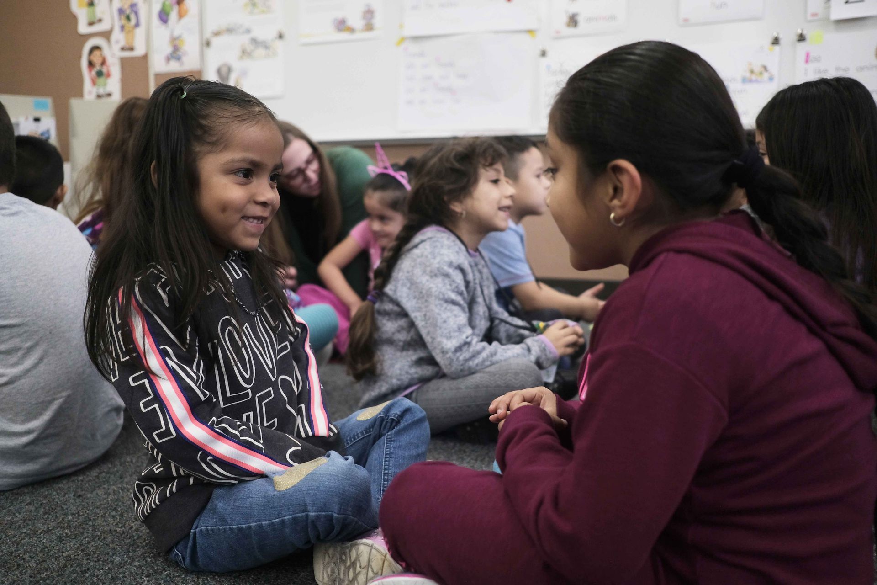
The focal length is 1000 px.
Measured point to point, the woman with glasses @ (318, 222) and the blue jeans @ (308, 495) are 132 centimeters apart.
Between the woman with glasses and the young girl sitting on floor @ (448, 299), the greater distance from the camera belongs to the woman with glasses.
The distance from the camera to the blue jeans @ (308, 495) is 142 centimeters.
